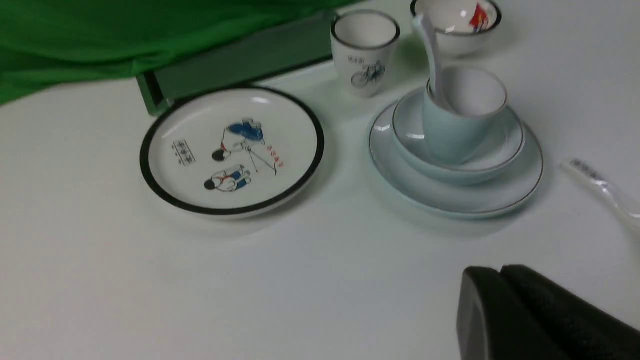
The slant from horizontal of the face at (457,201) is 2°.
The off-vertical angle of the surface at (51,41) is 3°.
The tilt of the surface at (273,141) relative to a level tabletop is 2°.
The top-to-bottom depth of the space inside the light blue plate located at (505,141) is 4.0 cm.
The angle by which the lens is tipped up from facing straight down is 41°.
